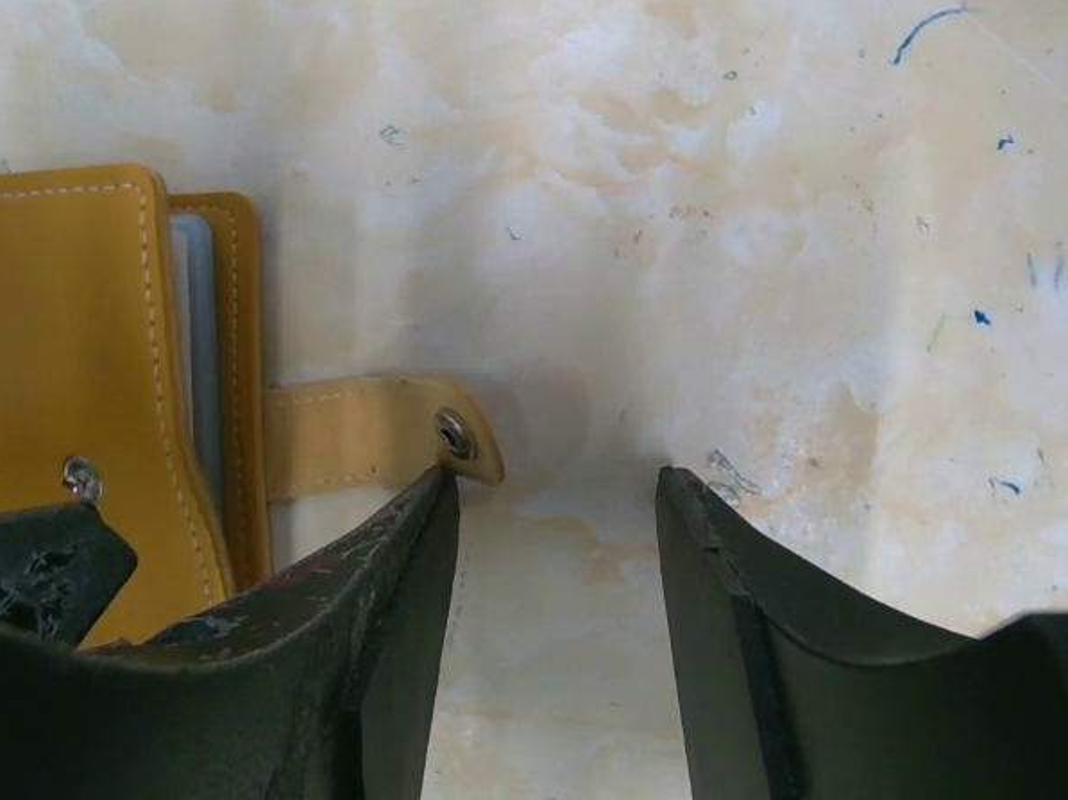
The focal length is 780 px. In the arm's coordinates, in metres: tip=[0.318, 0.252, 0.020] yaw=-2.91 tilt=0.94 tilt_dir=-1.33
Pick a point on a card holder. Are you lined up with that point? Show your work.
Card holder: at (15, 357)
Where the gripper would land if lowered vertically: (562, 480)
Offset right in the picture ≈ -0.096 m
Offset up in the picture ≈ 0.023 m
Picture right, in the arm's axes = (cos(yaw), sin(yaw)) = (cos(-2.91), sin(-2.91)) = (-0.973, -0.230)
Picture up, in the arm's axes = (-sin(yaw), cos(yaw)) = (0.230, -0.973)
Move = offset right · picture right + offset up · picture up = -0.096 · (-0.973, -0.230) + 0.023 · (0.230, -0.973) = (0.099, 0.000) m
Target = tip + move = (0.318, 0.252) + (0.099, 0.000) = (0.417, 0.252) m
Length of the move = √(0.099² + 0.000²) = 0.099 m
Lined up (within 0.02 m)? 0.099 ≥ 0.02, so no
